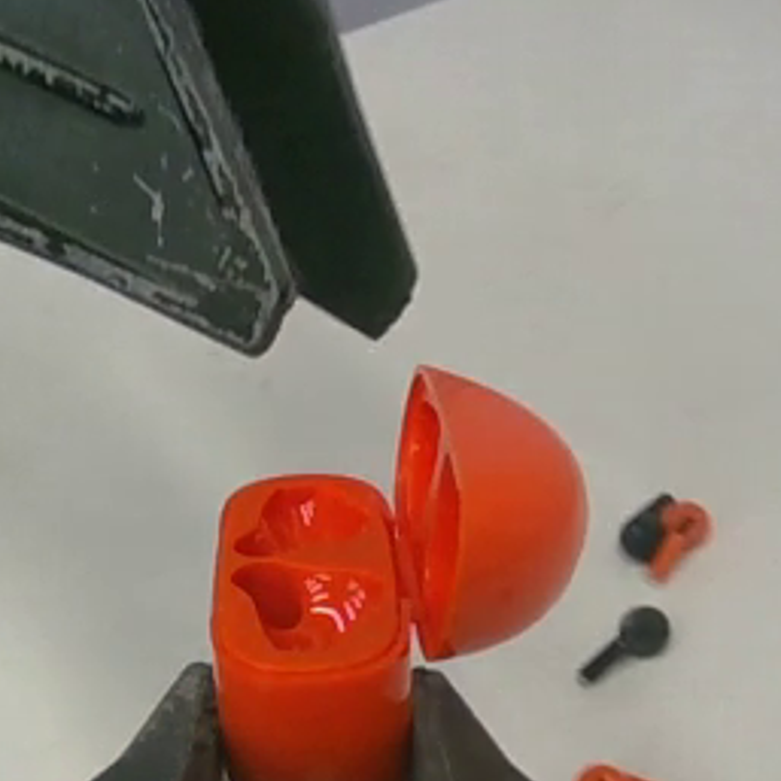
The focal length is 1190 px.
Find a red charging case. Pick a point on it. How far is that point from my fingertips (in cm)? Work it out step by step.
Where the fingertips would meet: at (321, 695), depth: about 14.9 cm
Red charging case: at (323, 575), depth: about 12.8 cm
Forward = object depth - fingertip depth = 12.8 - 14.9 = -2.1 cm
Right of the fingertips: about 0.0 cm
Down from the fingertips: about -1.5 cm
Total distance = sqrt(forward^2 + right^2 + down^2) = sqrt((-2.1)^2 + 0.0^2 + (-1.5)^2) = 2.6 cm
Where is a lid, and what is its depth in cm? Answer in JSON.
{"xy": [487, 478], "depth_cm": 11.1}
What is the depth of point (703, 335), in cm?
46.5
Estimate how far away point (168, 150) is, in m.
0.164
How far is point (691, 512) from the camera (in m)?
0.384
